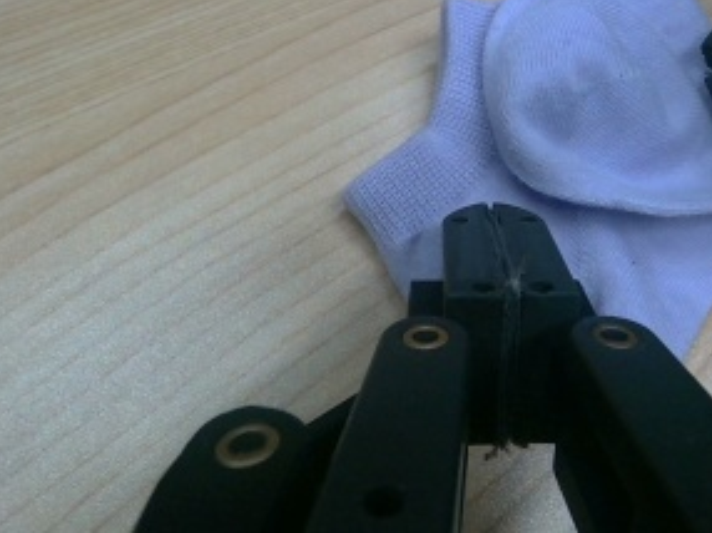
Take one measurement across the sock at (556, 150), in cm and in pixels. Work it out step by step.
Physical size: about 8.9 cm
Opposite edges: (443, 13), (700, 323)
Apparent size = sqrt((700 - 443)^2 + (323 - 13)^2) = 403 px
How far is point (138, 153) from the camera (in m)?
0.12
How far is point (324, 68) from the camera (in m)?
0.13
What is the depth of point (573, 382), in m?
0.07
